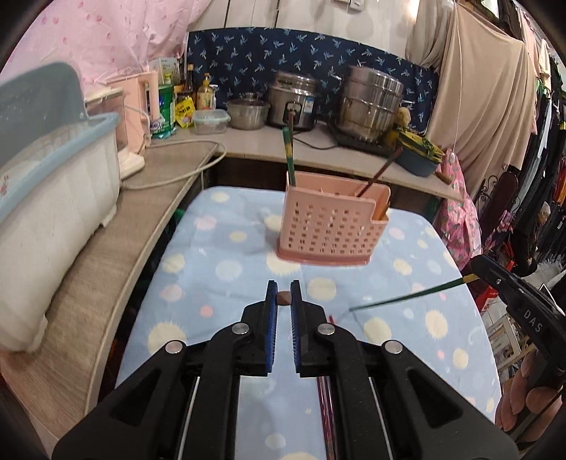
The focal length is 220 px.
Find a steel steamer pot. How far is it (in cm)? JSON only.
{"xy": [371, 103], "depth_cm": 71.5}
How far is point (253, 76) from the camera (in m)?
0.96
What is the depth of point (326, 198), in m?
0.31
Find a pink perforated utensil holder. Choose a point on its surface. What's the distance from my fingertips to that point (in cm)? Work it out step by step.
Where the fingertips would meet: at (283, 286), depth ≈ 13.1 cm
Pink perforated utensil holder: at (333, 226), depth ≈ 34.4 cm
Forward = object depth - fingertip depth = 34.4 - 13.1 = 21.3 cm
Right of the fingertips ≈ 7.9 cm
Down from the fingertips ≈ -3.9 cm
Straight-line distance = √(forward² + right² + down²) = √(21.3² + 7.9² + (-3.9)²) = 23.1 cm
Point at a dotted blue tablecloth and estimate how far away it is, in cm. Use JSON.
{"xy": [219, 269], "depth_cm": 35.7}
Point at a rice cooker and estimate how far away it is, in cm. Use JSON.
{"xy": [294, 103], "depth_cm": 81.0}
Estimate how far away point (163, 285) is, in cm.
30.9
